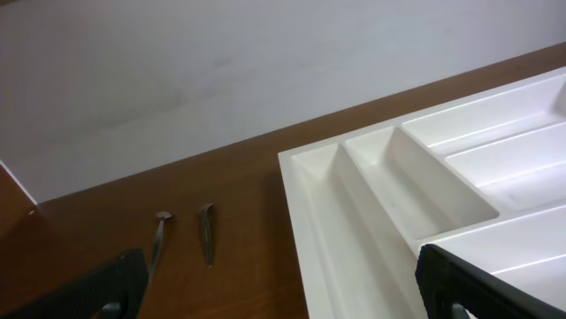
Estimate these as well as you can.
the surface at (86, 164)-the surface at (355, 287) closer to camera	The surface at (355, 287).
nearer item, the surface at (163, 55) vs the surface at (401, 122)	The surface at (401, 122).
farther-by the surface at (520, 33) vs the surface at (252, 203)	0.152 m.
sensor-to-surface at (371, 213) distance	0.329 m.
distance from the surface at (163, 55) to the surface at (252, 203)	0.344 m.
